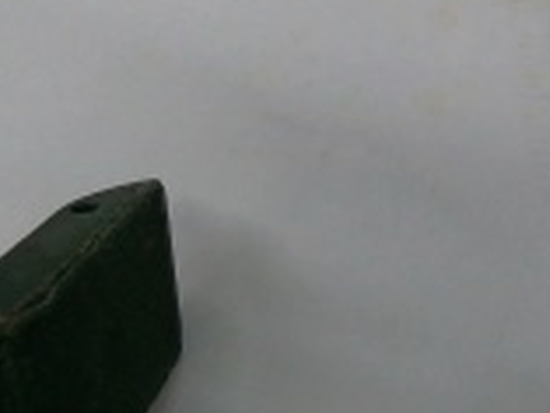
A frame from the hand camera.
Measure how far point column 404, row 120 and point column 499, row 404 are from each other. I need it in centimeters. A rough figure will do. 4 centimeters.
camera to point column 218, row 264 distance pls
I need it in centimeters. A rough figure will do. 11 centimeters.
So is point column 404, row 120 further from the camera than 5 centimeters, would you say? Yes.
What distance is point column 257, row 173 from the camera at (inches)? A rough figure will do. 5 inches.
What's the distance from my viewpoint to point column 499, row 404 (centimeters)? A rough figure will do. 9 centimeters.
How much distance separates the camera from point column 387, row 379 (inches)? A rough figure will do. 4 inches.
